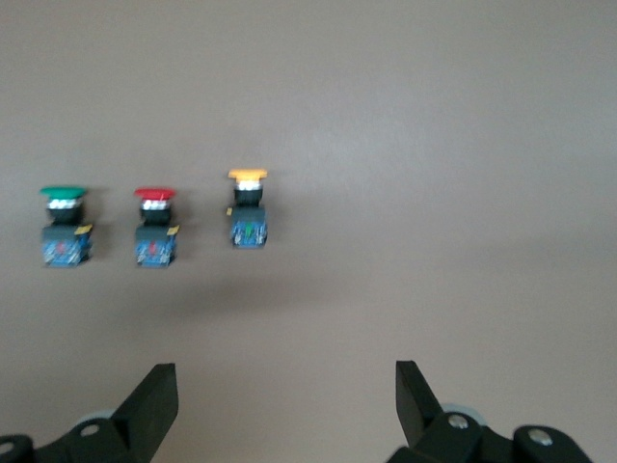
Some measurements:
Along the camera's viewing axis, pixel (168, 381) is 14.0 centimetres out.
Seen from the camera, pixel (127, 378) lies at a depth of 42.1 centimetres.
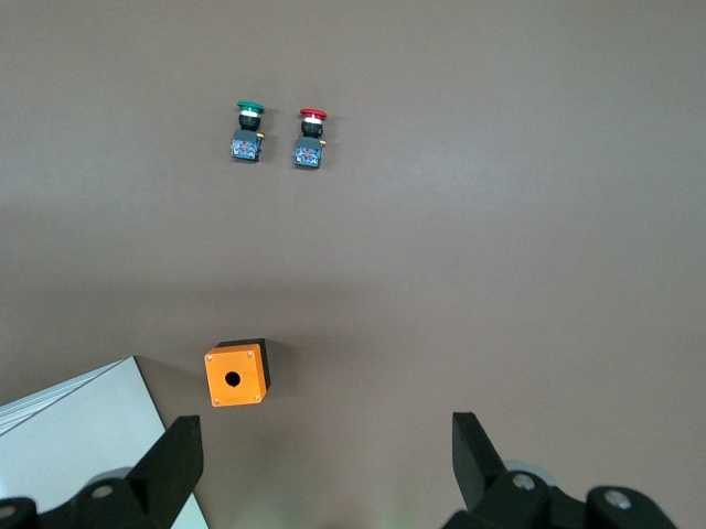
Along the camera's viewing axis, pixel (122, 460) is 55.4 centimetres out.
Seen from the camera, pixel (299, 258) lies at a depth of 64.1 centimetres.
